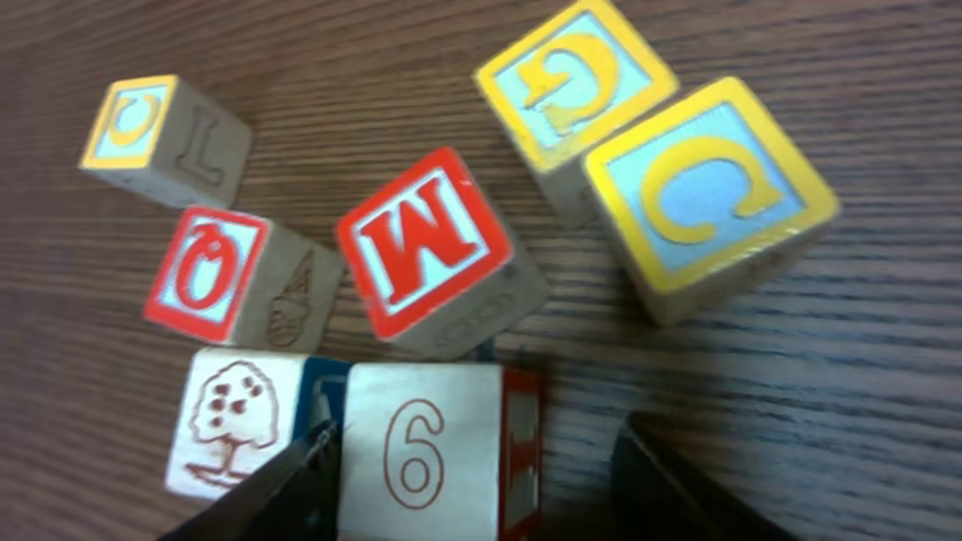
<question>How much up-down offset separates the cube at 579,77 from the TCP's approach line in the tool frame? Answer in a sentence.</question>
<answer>In the tool frame, the up-or-down offset from the tool line to the cube at 579,77 is 2.6 inches up.</answer>
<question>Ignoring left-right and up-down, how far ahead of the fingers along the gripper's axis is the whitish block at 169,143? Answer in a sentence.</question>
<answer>The forward distance from the fingertips along the tool axis to the whitish block at 169,143 is 2.7 inches.</answer>
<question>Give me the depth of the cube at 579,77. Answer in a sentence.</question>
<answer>From where the picture was taken, the cube at 579,77 is about 3.7 inches away.</answer>
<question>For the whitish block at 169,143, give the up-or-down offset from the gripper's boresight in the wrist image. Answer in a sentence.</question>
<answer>To line the gripper up with the whitish block at 169,143 in its own frame, it must move 1.8 inches up.</answer>
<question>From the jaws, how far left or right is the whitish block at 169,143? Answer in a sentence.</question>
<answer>To be in line with the whitish block at 169,143, the fingertips should slide 3.5 inches left.</answer>
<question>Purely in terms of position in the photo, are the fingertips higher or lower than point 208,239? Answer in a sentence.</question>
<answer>In the photo, the fingertips appear lower than point 208,239.</answer>
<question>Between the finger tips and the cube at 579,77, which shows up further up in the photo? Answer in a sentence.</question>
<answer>The cube at 579,77 is further up in the photo.</answer>
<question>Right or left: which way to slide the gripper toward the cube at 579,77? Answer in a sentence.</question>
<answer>To reach the cube at 579,77, the hand has to go right.</answer>
